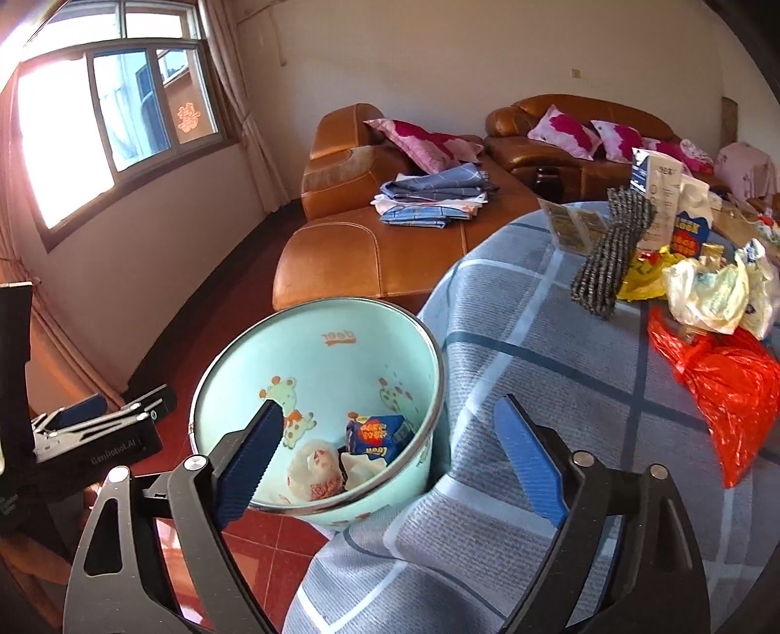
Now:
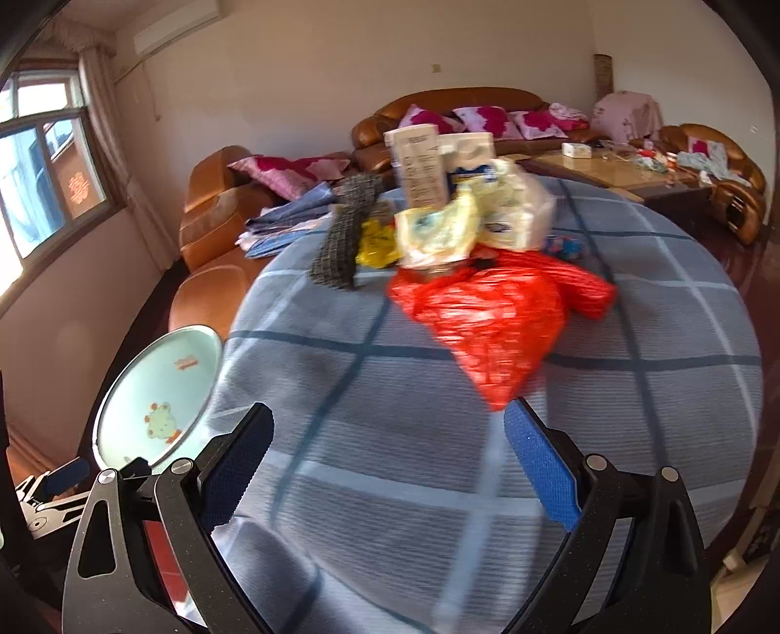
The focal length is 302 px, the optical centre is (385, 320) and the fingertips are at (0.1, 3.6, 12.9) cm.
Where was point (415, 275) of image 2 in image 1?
[668, 325]
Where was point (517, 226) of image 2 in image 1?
[761, 314]
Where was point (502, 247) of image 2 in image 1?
[746, 328]
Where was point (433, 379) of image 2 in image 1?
[692, 449]
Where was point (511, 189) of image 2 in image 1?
[761, 275]
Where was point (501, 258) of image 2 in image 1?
[740, 338]
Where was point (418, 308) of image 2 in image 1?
[687, 370]
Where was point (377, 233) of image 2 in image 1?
[633, 262]
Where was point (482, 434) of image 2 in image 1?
[721, 508]
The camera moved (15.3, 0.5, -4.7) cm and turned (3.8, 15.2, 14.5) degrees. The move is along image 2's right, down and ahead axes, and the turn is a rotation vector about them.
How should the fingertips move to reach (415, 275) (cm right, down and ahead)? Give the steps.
Match in image 1: (668, 325)
Lens distortion: too large to triangulate
Depth by eye: about 27.0 cm
Right of the camera = (x - centre x) * depth / focal length = (415 - 385) * 27.0 / 302 = 2.7 cm
Down from the camera = (y - centre y) * depth / focal length = (275 - 320) * 27.0 / 302 = -4.0 cm
Offset = (right, down, depth) - fingertips = (2.7, -4.0, 27.0) - (0.1, 3.6, 12.9) = (2.6, -7.6, 14.1) cm
Between the fingers? no
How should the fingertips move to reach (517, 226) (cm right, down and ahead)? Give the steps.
Match in image 1: (761, 314)
Lens distortion: too large to triangulate
Depth by eye: about 20.8 cm
Right of the camera: about 10.0 cm
Down from the camera: about -7.2 cm
Offset = (right, down, depth) - fingertips = (10.0, -7.2, 20.8) - (0.1, 3.6, 12.9) = (9.9, -10.8, 7.9) cm
Between the fingers? no
